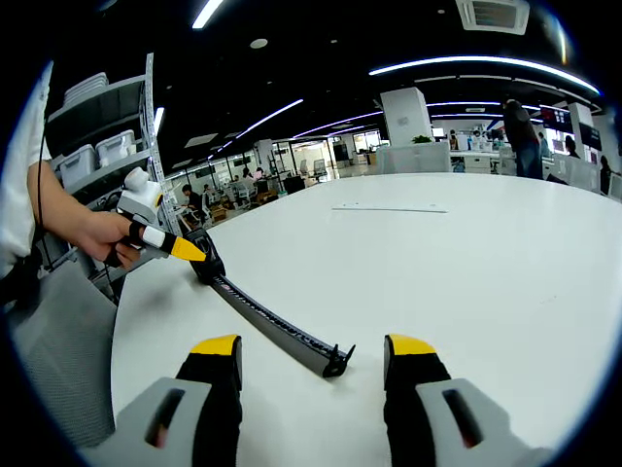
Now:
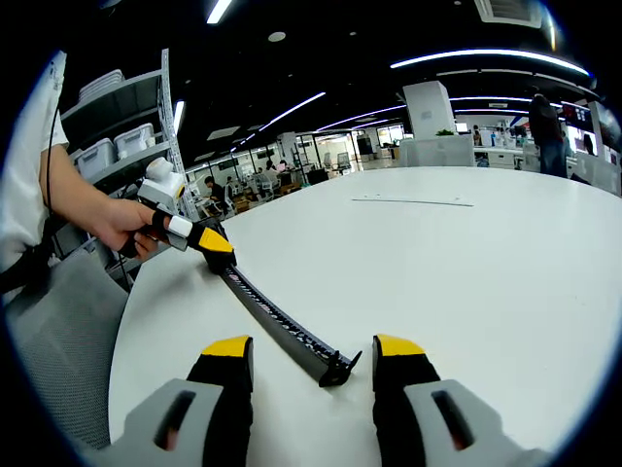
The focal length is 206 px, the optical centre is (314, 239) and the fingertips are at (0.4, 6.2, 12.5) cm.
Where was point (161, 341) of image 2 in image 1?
[159, 349]
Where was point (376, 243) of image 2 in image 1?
[359, 250]
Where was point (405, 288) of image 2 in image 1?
[389, 291]
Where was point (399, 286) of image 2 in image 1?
[384, 289]
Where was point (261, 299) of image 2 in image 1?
[256, 306]
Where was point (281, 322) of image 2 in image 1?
[278, 326]
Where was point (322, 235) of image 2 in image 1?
[306, 244]
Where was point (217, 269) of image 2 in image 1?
[206, 280]
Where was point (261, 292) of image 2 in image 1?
[256, 300]
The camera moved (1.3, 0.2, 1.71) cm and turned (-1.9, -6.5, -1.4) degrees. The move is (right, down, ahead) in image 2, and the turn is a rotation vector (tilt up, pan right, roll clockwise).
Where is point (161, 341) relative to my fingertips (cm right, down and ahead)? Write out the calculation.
In image 1: (159, 349)
Lens distortion: too large to triangulate
Depth ≈ 16.2 cm
Right of the camera ≈ -17.1 cm
Down from the camera ≈ 11.4 cm
Offset = (right, down, depth) - fingertips = (-17.1, 11.4, 16.2) - (0.4, 6.2, 12.5) = (-17.5, 5.2, 3.7) cm
Between the fingers? no
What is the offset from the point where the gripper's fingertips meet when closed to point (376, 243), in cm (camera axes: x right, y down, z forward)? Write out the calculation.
In image 1: (359, 250)
Lens distortion: small
Without the rotation = (359, 250) rotated by (1.9, 6.5, 1.4) degrees = (384, 245)
Parallax in x = 384 - 376 = 8 px, too small to triangulate
Depth ≈ 26.5 cm
Right of the camera ≈ 8.2 cm
Down from the camera ≈ 0.6 cm
Offset = (right, down, depth) - fingertips = (8.2, 0.6, 26.5) - (0.4, 6.2, 12.5) = (7.8, -5.6, 14.0) cm
Between the fingers? no
